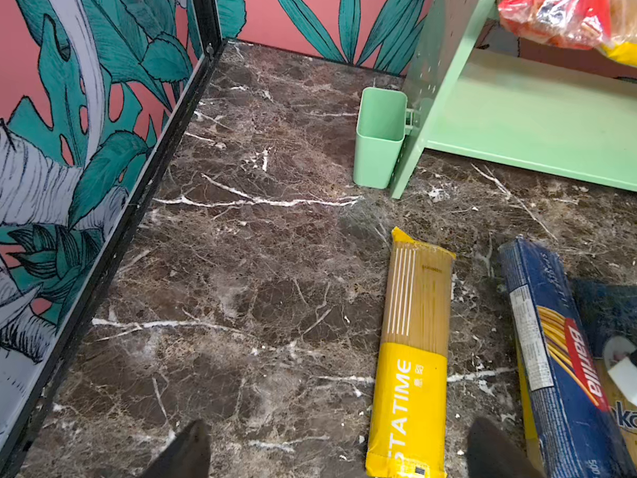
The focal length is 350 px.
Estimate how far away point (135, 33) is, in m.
0.48
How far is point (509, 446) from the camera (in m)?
0.08
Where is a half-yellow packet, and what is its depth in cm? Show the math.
Position in the image: (410, 384)
Opposite edges: (378, 363), (447, 365)
Size in the image = √((447 − 378)² + (365 − 363)²) = 69 px
Actual size ≈ 7.8 cm
Depth = focal length × actual size / size in the image = 350 × 7.8 / 69 = 39.6 cm
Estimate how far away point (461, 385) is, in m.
0.42
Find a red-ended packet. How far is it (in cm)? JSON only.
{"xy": [553, 4], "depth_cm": 24.0}
